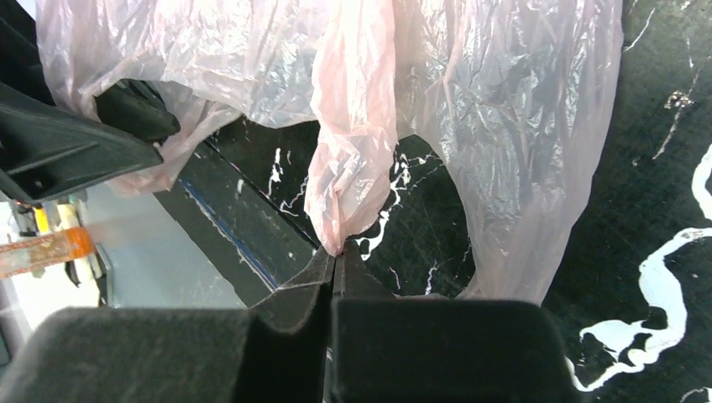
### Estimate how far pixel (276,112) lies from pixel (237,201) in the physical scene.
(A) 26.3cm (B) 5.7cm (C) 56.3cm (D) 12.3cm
D

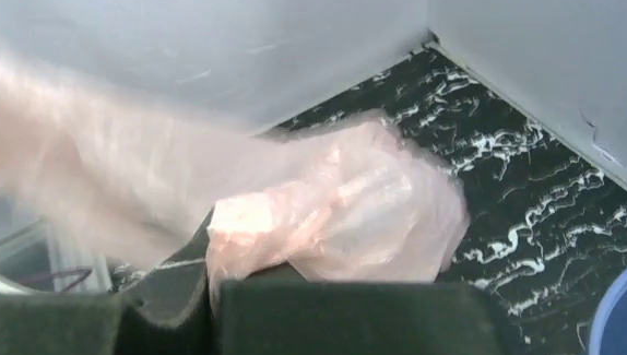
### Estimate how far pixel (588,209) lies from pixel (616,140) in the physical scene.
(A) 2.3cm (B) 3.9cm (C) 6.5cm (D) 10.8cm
D

